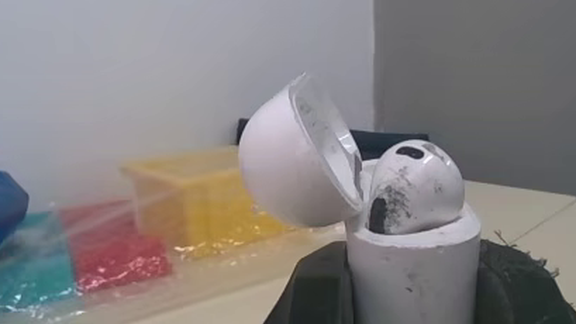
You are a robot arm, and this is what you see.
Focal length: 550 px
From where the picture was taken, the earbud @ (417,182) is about 7.8 cm away.
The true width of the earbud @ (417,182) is 1.4 cm.
